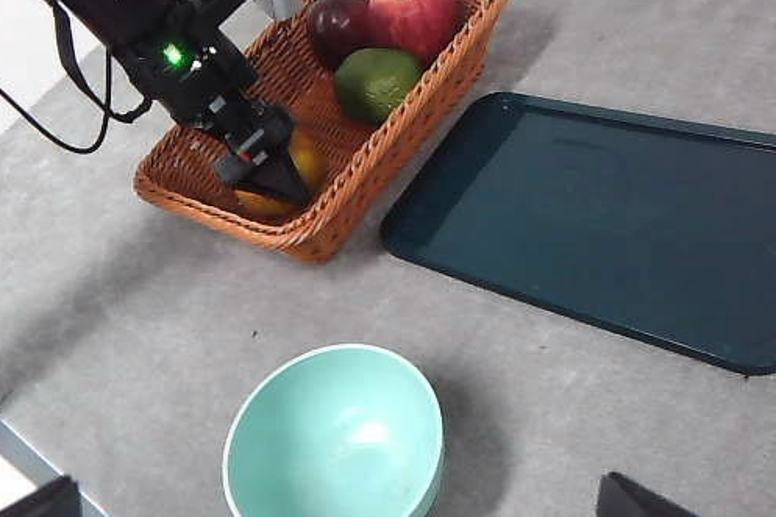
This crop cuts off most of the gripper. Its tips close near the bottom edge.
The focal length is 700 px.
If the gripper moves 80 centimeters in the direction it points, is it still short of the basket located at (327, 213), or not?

no

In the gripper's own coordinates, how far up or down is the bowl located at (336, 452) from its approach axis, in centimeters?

The up/down offset of the bowl located at (336, 452) from the tool axis, in the tool frame, is 15 centimeters down.

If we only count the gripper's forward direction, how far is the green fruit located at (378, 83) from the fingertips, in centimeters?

44 centimeters more.

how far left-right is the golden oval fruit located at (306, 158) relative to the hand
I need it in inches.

1 inch to the left, approximately.

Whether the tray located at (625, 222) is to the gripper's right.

yes

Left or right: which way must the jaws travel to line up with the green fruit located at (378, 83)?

For the green fruit located at (378, 83), it's right.

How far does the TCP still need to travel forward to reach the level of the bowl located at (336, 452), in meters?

Estimated 0.26 meters.

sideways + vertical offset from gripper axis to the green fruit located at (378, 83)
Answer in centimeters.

Shift 3 centimeters to the right and 5 centimeters up.

